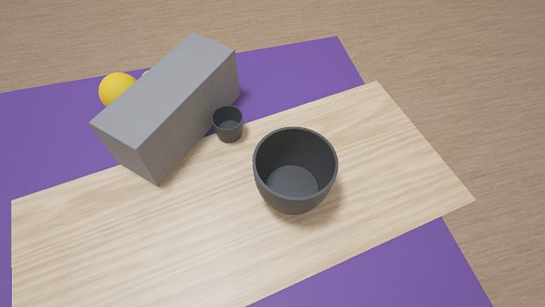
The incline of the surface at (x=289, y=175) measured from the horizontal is 0 degrees.
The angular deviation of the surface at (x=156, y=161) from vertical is 0 degrees.
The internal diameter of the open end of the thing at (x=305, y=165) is 4.1 in.
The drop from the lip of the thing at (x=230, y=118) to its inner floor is 1.3 in.
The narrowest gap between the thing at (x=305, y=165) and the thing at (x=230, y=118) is 2.6 in.
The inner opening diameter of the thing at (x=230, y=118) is 1.8 in.
